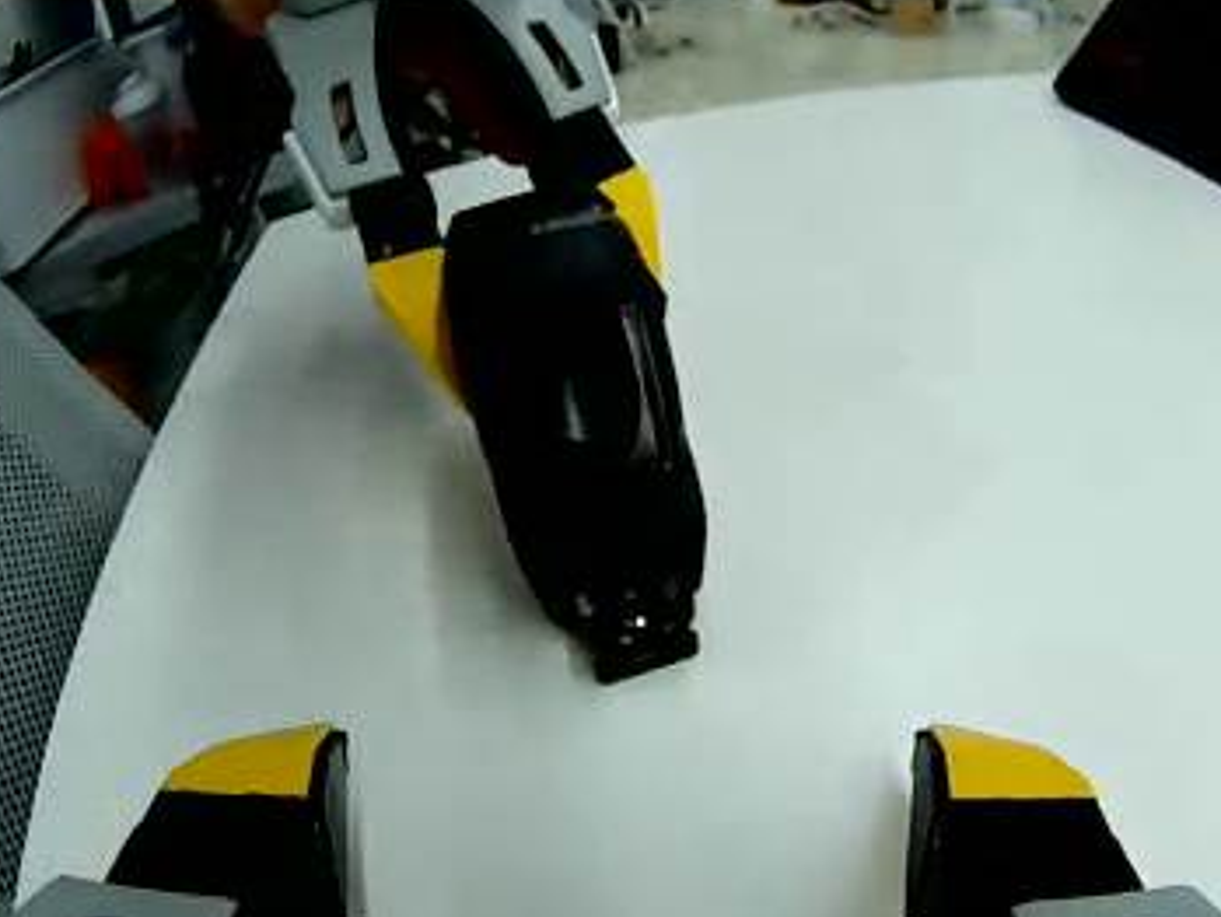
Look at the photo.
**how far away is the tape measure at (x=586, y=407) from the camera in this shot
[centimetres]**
14.9 cm

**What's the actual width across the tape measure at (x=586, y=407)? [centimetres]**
4.4 cm

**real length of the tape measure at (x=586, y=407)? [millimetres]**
111 mm

